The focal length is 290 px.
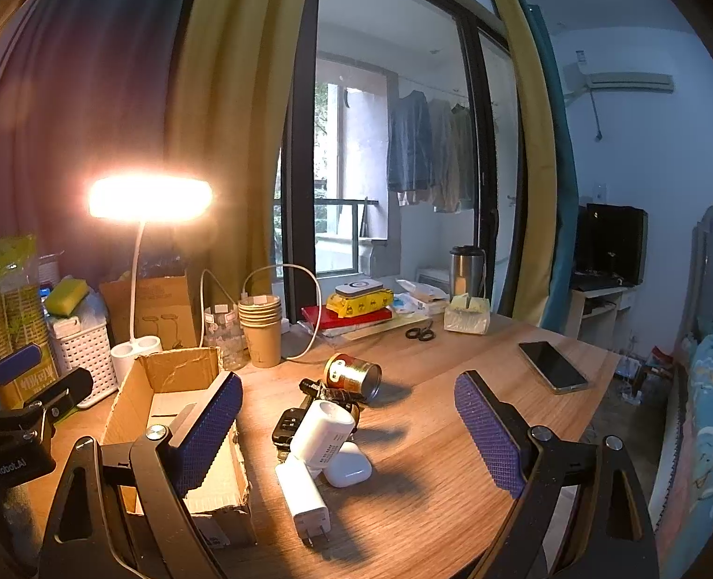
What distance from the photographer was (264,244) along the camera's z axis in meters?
0.57

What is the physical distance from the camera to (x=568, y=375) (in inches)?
14.16

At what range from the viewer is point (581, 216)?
136.5 centimetres

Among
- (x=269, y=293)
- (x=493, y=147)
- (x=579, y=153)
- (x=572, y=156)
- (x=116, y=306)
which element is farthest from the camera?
(x=579, y=153)

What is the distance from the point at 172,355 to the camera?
332 mm

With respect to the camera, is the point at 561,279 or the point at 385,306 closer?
the point at 385,306

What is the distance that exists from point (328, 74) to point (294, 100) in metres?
1.14

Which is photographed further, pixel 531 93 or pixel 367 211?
pixel 367 211

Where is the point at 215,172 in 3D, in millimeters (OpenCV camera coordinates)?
(-277, -233, 490)

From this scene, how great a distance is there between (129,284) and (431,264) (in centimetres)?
249.7

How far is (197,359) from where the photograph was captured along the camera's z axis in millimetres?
348

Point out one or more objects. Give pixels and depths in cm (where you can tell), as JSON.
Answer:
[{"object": "air conditioner", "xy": [628, 80]}, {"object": "dark-framed glass door", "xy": [385, 172]}, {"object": "lit desk lamp", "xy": [150, 198], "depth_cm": 25.1}, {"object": "wooden tabletop", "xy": [451, 420], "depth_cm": 32.4}]

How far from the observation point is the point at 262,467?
0.812 ft

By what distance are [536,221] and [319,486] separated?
120.1 centimetres

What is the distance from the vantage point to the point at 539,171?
0.96 m

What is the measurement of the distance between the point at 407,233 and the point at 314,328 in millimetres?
2092

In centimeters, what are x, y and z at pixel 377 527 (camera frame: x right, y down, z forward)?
(1.9, 20.1, 18.4)

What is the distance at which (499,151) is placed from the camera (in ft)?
3.76
